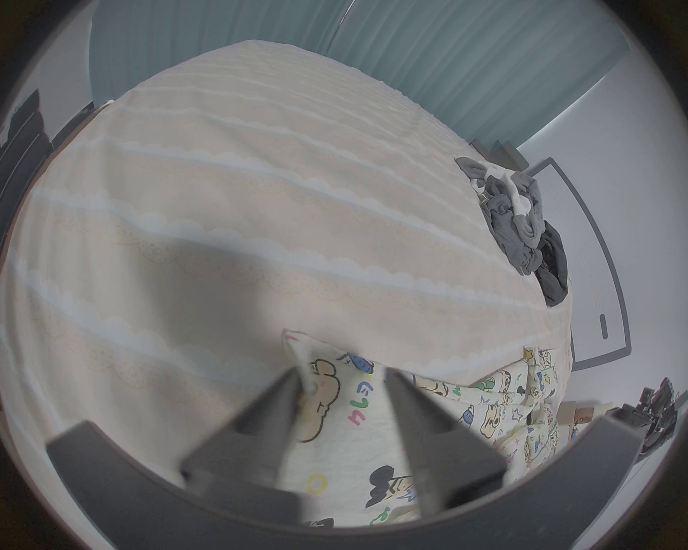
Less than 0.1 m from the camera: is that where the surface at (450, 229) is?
No
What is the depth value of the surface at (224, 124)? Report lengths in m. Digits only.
0.145
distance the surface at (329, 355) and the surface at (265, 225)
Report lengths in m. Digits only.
0.099
